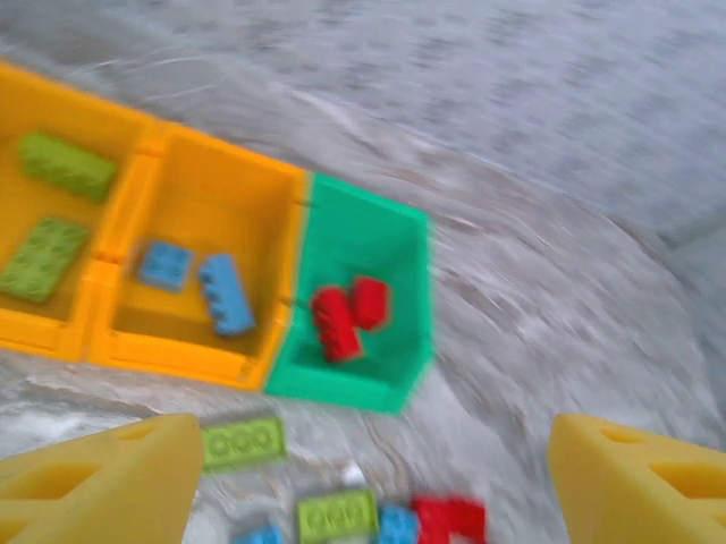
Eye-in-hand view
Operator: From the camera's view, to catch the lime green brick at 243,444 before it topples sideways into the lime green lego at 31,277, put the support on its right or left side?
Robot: left
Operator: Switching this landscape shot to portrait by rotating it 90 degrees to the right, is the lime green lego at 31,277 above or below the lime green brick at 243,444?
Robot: above
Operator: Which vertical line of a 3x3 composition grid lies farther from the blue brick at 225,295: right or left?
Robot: right
